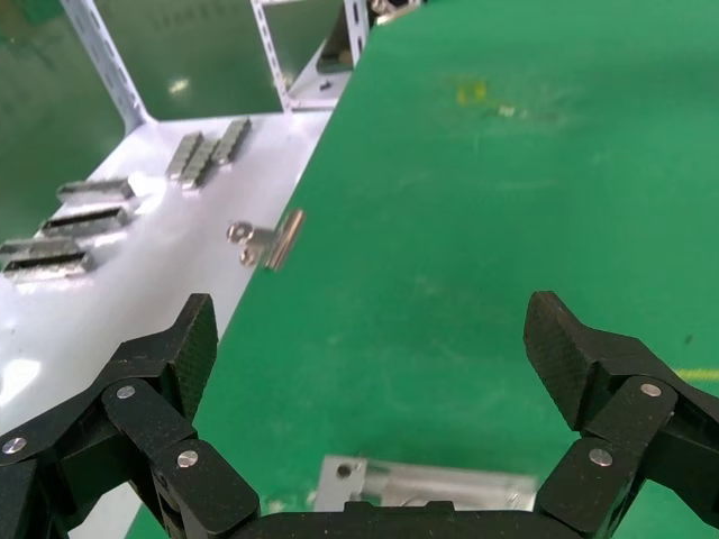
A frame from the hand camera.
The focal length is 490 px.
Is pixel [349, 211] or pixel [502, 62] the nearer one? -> pixel [349, 211]
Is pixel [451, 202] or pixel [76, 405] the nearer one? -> pixel [76, 405]
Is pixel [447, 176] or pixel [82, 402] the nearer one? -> pixel [82, 402]
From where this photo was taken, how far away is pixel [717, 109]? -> roughly 471 mm
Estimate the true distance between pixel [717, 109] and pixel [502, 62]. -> roughly 230 mm
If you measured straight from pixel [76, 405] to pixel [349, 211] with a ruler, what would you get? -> roughly 370 mm
